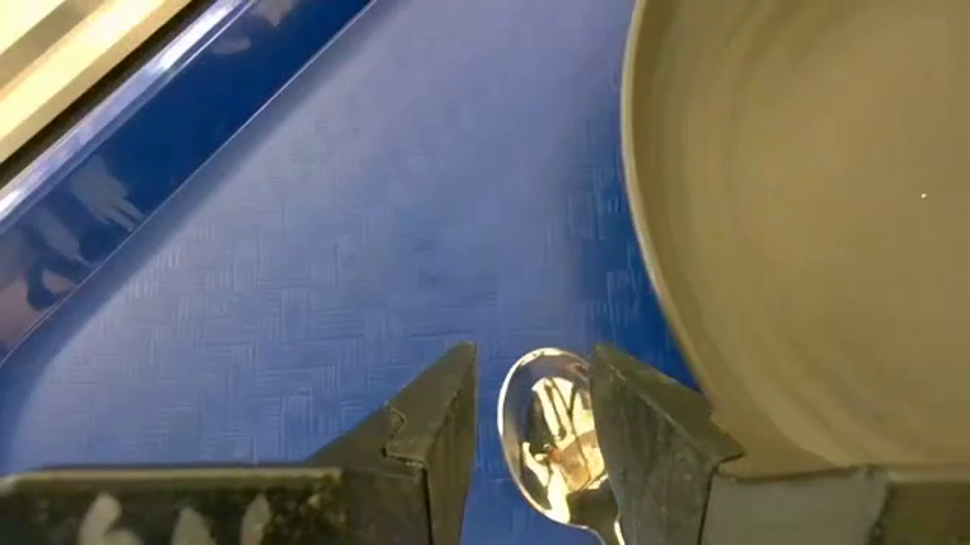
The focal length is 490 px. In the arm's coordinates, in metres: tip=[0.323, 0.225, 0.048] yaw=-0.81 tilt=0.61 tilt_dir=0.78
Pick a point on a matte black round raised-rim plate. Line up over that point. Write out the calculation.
Matte black round raised-rim plate: pixel (802, 212)
Going straight down, the gripper lands at: (525, 375)
Error right in the picture ≈ 0.088 m
Error up in the picture ≈ 0.050 m
Picture right, in the arm's axes = (cos(yaw), sin(yaw)) = (cos(-0.81), sin(-0.81)) = (0.689, -0.724)
Picture up, in the arm's axes = (-sin(yaw), cos(yaw)) = (0.724, 0.689)
Move = error right * picture right + error up * picture up = 0.088 * (0.689, -0.724) + 0.050 * (0.724, 0.689) = (0.097, -0.029) m
Target = tip + move = (0.323, 0.225) + (0.097, -0.029) = (0.420, 0.196) m
Length of the move = sqrt(0.097^2 + (-0.029)^2) = 0.101 m
Lined up before moving (within 0.02 m)? 0.101 >= 0.02, so no
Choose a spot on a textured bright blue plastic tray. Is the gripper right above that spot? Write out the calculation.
Textured bright blue plastic tray: pixel (303, 288)
Going straight down, the gripper lands at: (525, 375)
Error right in the picture ≈ -0.071 m
Error up in the picture ≈ 0.029 m
Picture right, in the arm's axes = (cos(yaw), sin(yaw)) = (cos(-0.81), sin(-0.81)) = (0.689, -0.724)
Picture up, in the arm's axes = (-sin(yaw), cos(yaw)) = (0.724, 0.689)
Move = error right * picture right + error up * picture up = -0.071 * (0.689, -0.724) + 0.029 * (0.724, 0.689) = (-0.028, 0.071) m
Target = tip + move = (0.323, 0.225) + (-0.028, 0.071) = (0.295, 0.296) m
Length of the move = sqrt((-0.028)^2 + 0.071^2) = 0.076 m
Lined up (within 0.02 m)? 0.076 >= 0.02, so no
